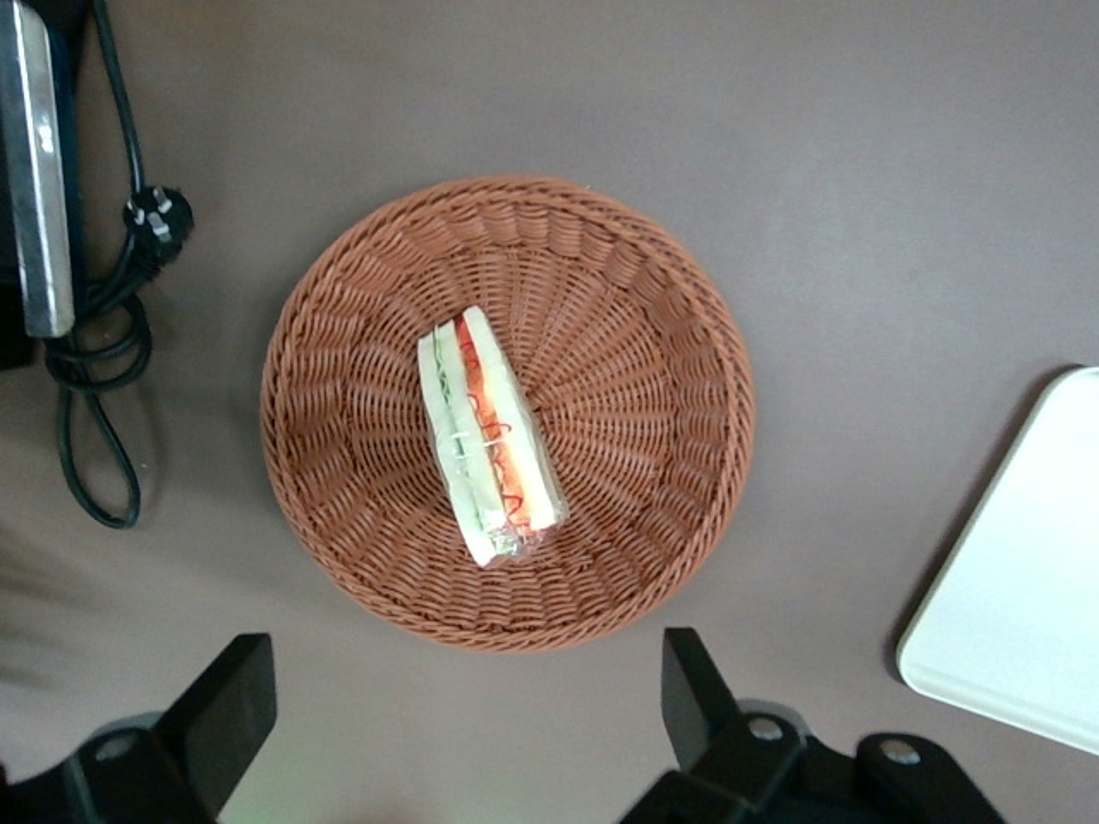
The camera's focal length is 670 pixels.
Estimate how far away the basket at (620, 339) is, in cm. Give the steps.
True size ≈ 28.9 cm
Opposite edges: (261, 413), (752, 413)
Apparent size = 752 − 261 = 491 px
Distance from the camera = focal length × true size ÷ apparent size = 670 × 28.9 ÷ 491 = 39.4 cm
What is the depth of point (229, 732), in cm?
12.2
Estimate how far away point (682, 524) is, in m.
0.423
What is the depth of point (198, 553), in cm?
46.8
